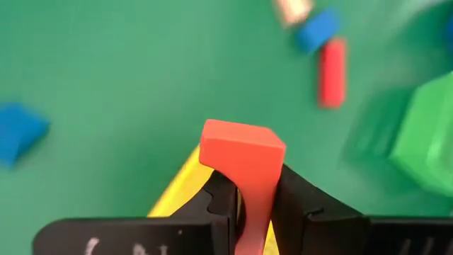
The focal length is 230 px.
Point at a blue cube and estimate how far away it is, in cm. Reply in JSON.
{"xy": [320, 29], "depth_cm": 25.5}
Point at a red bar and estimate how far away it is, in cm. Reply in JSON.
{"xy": [333, 93], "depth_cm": 26.4}
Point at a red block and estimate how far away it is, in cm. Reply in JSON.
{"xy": [243, 149], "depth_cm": 7.1}
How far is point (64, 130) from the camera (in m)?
0.173
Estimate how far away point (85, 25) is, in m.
0.182
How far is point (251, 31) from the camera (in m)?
0.239
